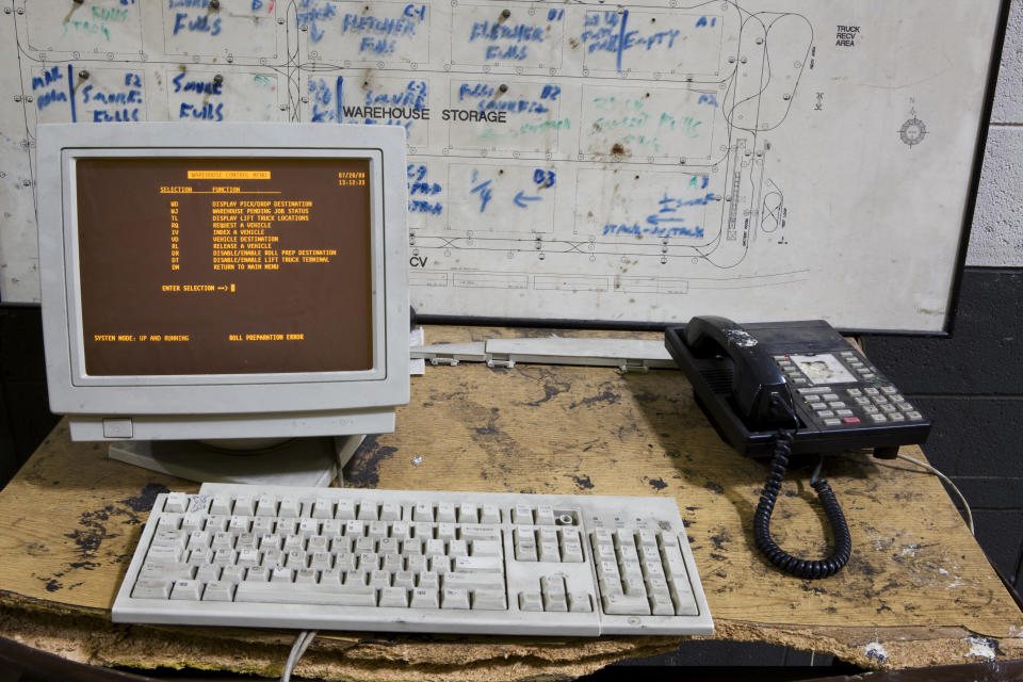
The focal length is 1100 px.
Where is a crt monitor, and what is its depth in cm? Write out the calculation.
Location: (223, 279)
Edge pixels: (41, 273), (405, 289)
Span in pixels = sqrt((405 - 41)^2 + (289 - 273)^2) = 364 px
Real span ≈ 30.8 cm
Depth = focal length * real span / span in pixels = 1100 * 30.8 / 364 = 93.1 cm
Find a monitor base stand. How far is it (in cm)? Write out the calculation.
Location: (244, 463)
Edge pixels: (110, 456), (346, 463)
Span in pixels = sqrt((346 - 110)^2 + (463 - 456)^2) = 236 px
Real span ≈ 21.4 cm
Depth = focal length * real span / span in pixels = 1100 * 21.4 / 236 = 99.7 cm
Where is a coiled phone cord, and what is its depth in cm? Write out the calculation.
Location: (828, 509)
Edge pixels: (775, 437), (821, 577)
Span in pixels = sqrt((821 - 775)^2 + (577 - 437)^2) = 147 px
Real span ≈ 12.5 cm
Depth = focal length * real span / span in pixels = 1100 * 12.5 / 147 = 93.5 cm
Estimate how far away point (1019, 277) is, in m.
1.347
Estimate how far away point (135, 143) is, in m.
0.905
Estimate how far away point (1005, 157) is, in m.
1.290
